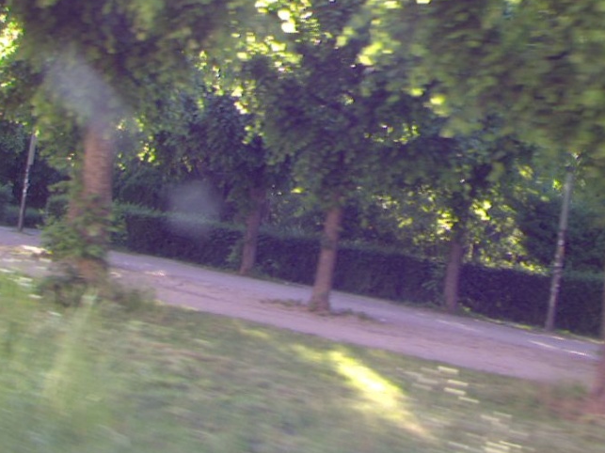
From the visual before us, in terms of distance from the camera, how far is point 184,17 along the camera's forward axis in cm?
958

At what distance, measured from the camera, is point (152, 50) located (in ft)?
37.7

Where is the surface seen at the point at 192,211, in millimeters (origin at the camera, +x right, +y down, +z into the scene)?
(-4345, -542, 36660)

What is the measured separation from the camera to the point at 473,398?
8.74 m

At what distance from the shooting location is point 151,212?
36393mm

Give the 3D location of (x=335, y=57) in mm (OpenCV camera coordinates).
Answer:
(617, -3077, 17520)

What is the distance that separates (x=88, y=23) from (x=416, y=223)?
19.3 m

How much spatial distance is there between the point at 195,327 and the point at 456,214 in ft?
45.2

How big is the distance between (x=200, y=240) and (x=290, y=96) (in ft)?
58.7

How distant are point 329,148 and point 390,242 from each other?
15.9 m

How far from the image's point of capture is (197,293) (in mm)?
18100

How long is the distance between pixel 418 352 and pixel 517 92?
5358 millimetres

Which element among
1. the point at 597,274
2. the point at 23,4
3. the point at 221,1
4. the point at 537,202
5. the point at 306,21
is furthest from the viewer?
the point at 537,202

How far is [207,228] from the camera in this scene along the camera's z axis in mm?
34299

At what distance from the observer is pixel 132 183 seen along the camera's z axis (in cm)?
3865

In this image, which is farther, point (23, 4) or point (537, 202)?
point (537, 202)

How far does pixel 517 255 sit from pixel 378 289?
4.59 m

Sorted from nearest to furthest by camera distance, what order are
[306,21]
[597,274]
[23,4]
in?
[23,4] < [306,21] < [597,274]

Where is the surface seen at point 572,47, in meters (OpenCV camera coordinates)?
(2.50, -1.60, 8.59)

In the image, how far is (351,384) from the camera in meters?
8.75

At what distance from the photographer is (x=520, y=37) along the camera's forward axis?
32.8 feet

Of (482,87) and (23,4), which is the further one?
(23,4)

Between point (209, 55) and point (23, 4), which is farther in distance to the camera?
point (23, 4)
